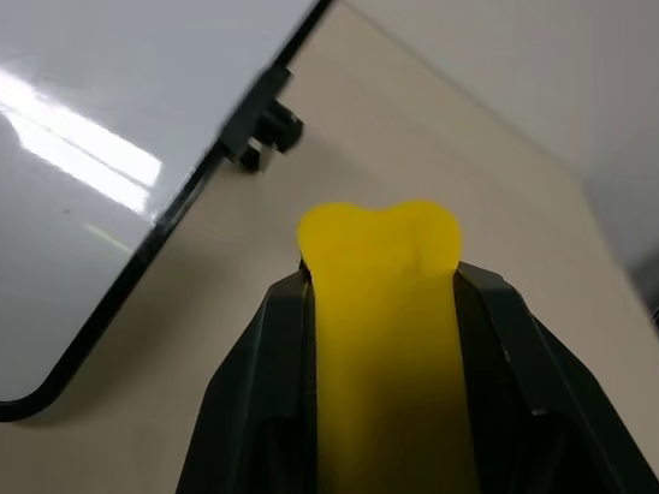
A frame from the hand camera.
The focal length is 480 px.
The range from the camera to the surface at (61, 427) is 14.2 centimeters.
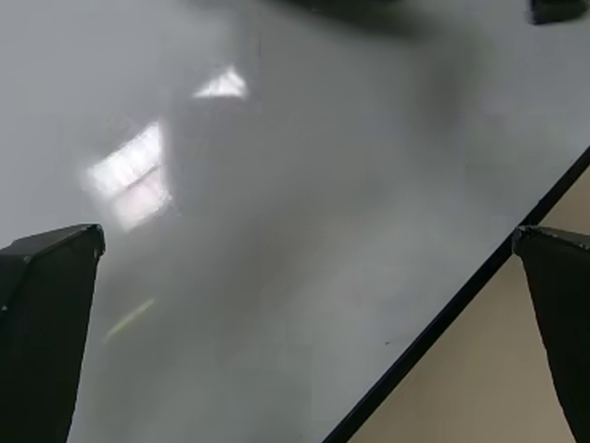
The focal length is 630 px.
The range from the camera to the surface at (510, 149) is 21.1 centimeters.
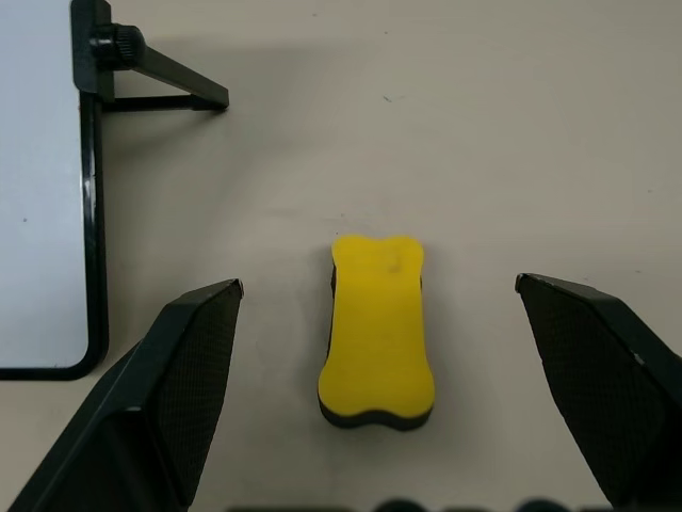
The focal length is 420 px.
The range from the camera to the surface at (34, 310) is 14.7 centimeters.
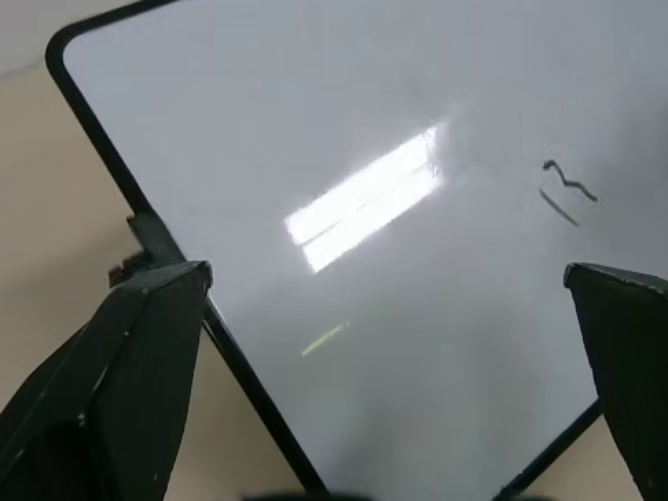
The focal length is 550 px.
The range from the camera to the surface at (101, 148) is 16.0 centimeters.
